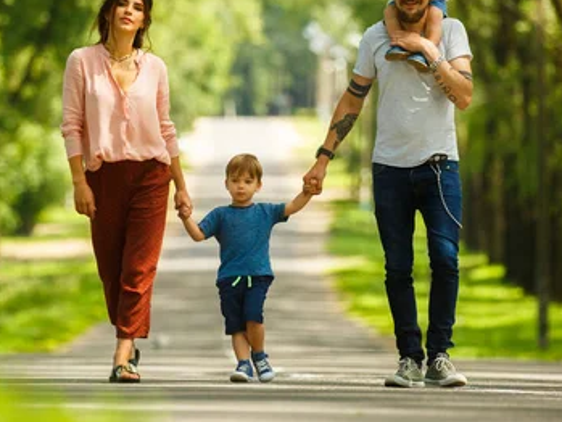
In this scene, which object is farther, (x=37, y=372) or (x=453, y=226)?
(x=37, y=372)

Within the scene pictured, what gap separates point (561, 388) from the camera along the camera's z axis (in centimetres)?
2109

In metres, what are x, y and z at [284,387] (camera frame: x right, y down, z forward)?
(0.01, 0.80, 19.37)

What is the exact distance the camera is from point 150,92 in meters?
21.1

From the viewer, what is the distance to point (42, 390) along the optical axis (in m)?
17.9

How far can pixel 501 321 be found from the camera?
2814 inches

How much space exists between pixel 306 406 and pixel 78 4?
2386 inches

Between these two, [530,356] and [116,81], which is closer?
[116,81]

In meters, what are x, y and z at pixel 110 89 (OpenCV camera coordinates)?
(-0.84, -0.60, 21.03)

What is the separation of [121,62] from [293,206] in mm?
1205

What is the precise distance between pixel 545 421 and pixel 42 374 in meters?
9.06

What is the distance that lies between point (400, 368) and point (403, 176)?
0.90m

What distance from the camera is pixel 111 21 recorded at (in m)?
21.1

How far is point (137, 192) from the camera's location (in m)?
21.1

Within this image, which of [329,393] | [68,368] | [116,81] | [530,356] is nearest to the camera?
[329,393]

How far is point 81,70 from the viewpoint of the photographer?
69.2ft

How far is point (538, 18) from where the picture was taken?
5789 cm

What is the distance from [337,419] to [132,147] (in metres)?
6.91

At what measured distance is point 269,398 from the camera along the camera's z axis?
1682 cm

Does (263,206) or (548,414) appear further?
(263,206)

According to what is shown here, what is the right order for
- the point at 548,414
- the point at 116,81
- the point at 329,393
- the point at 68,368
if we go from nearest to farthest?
the point at 548,414 → the point at 329,393 → the point at 116,81 → the point at 68,368

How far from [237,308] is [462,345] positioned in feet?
120

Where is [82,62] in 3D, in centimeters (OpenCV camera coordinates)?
(-97, -73, 2109)
